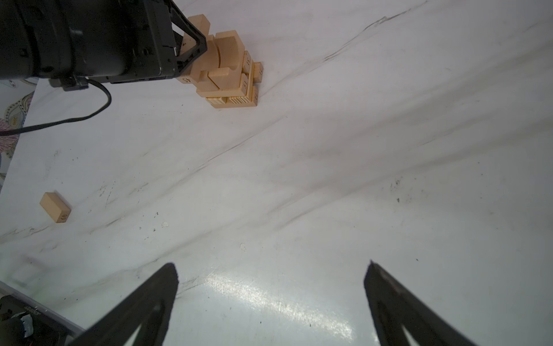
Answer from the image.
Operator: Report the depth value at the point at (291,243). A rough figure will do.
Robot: Approx. 25 centimeters
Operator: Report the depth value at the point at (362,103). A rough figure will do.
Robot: Approx. 25 centimeters
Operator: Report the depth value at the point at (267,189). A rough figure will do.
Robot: Approx. 27 centimeters
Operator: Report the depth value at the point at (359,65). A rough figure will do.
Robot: Approx. 26 centimeters
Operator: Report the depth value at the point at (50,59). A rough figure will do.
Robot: Approx. 11 centimeters
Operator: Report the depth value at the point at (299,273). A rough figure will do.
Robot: Approx. 24 centimeters
